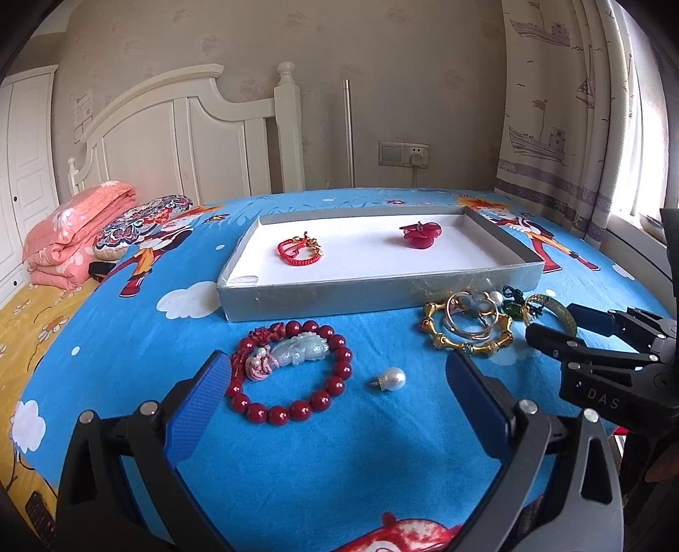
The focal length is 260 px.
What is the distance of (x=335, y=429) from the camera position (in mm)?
119

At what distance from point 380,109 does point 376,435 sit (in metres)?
0.904

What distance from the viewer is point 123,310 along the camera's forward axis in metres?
0.206

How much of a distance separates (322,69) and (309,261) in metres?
0.806

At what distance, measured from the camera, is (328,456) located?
10.6cm

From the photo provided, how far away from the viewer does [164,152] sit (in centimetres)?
81.1

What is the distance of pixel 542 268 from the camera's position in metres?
0.195

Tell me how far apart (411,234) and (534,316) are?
0.514ft

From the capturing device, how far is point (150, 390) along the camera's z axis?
0.131m

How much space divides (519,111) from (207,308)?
0.807 m

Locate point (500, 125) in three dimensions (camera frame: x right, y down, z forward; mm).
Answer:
(584, -556, 686)

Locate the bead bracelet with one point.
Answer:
(291, 372)

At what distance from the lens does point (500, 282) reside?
197mm

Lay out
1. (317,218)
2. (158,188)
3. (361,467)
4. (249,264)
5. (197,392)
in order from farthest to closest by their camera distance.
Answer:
(158,188) > (317,218) > (249,264) > (361,467) > (197,392)

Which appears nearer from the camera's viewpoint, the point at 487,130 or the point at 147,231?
the point at 147,231

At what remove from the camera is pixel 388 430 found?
0.382 ft

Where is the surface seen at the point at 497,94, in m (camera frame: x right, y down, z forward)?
(0.567, -0.658, 0.628)

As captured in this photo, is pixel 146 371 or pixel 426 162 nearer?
pixel 146 371
